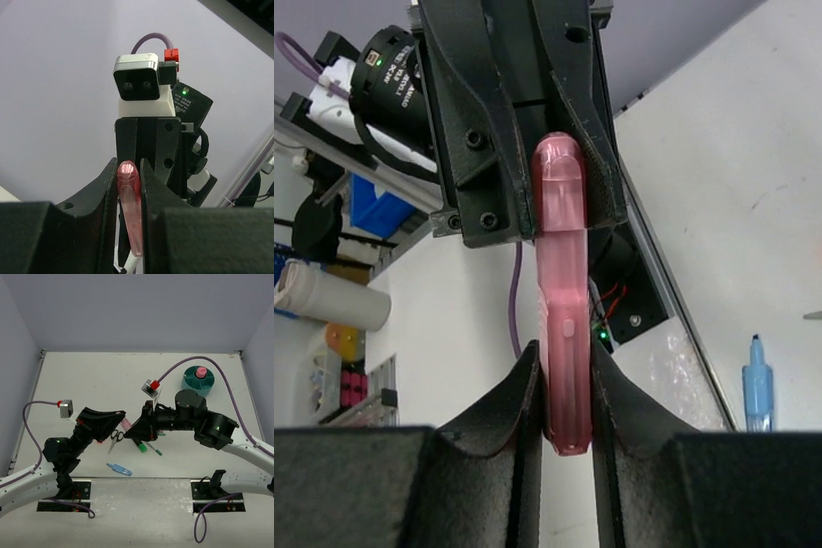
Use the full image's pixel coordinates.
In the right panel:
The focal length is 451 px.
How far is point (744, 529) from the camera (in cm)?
2.9
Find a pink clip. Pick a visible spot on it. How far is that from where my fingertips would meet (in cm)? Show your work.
Where the fingertips would meet: at (568, 335), depth ≈ 14.9 cm
Pink clip: at (564, 269), depth ≈ 11.0 cm
Forward = object depth - fingertip depth = 11.0 - 14.9 = -3.9 cm
Right of the fingertips ≈ -0.1 cm
Down from the fingertips ≈ -2.1 cm
Total distance = √(forward² + right² + down²) = √((-3.9)² + (-0.1)² + (-2.1)²) = 4.4 cm
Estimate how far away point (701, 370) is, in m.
0.46
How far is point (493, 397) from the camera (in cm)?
9.0
